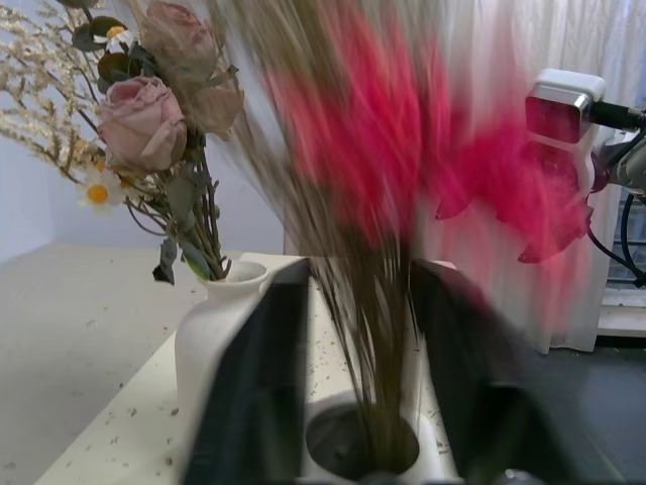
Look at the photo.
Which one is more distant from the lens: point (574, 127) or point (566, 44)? Point (566, 44).
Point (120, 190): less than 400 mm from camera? Yep.
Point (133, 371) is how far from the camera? ~373 mm.
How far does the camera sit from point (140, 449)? ~276 mm.
